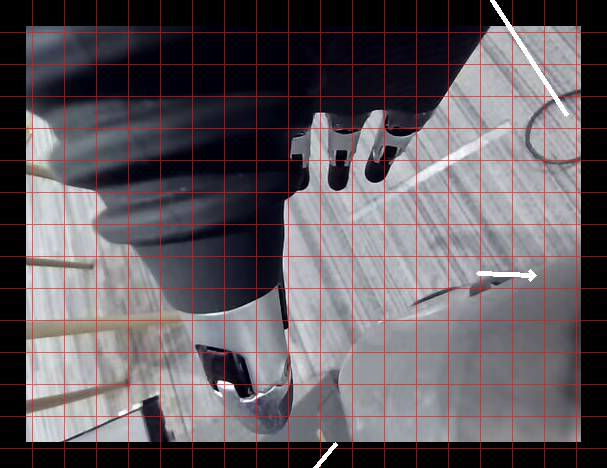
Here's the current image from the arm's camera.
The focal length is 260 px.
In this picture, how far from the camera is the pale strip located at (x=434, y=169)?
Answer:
Depth: 49.5 centimeters.
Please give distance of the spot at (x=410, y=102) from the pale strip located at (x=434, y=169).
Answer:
Roughly 47.0 centimeters.
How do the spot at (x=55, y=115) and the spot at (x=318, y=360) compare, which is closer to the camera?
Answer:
Pretty sure it's the spot at (x=55, y=115).
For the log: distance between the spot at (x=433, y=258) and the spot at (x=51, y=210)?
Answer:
Around 140.5 centimeters, point to point.
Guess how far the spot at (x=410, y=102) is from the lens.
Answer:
I'd say 8.9 centimeters.
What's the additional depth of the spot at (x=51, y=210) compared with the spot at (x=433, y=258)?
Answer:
The spot at (x=51, y=210) is 58.9 centimeters farther back.
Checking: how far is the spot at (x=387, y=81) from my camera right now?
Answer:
About 7.3 centimeters.
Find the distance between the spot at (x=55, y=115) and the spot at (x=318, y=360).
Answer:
Straight line: 58.1 centimeters.
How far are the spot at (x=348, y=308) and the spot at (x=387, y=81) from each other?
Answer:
They're about 50.2 centimeters apart.
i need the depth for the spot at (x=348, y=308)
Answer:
Somewhere near 53.6 centimeters.
